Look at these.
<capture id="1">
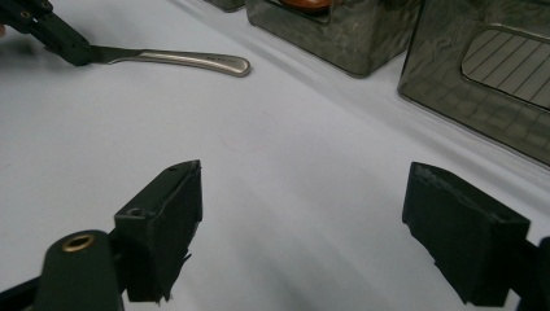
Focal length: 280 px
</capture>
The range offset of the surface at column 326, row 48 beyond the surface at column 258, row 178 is 6.1 cm.
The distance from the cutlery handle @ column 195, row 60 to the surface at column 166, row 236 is 20.6 cm.
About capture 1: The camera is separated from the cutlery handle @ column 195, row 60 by 24.4 cm.
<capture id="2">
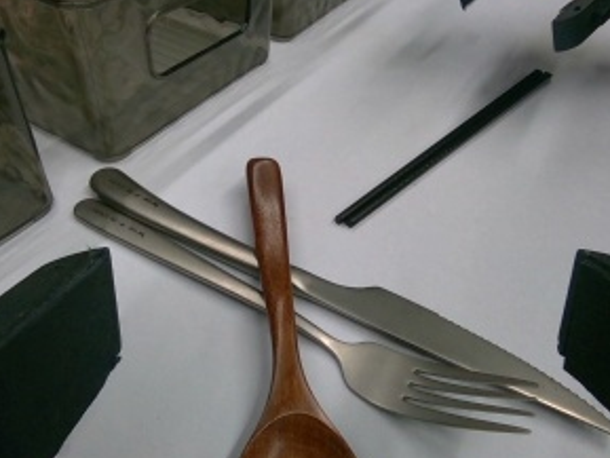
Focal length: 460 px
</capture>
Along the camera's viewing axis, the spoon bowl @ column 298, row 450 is 13.2 cm out.
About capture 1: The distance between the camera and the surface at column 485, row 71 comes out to 20.9 cm.
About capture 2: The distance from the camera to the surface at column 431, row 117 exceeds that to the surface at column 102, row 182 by 8.7 cm.
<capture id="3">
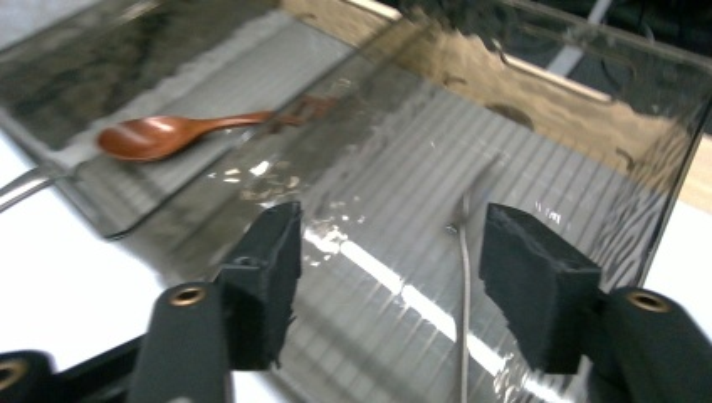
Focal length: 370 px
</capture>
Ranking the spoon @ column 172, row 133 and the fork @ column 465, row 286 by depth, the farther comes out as the spoon.
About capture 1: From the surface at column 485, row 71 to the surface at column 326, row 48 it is 12.0 cm.
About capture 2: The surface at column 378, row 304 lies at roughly 18.5 cm from the camera.
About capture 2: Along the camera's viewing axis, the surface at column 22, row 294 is 6.5 cm out.
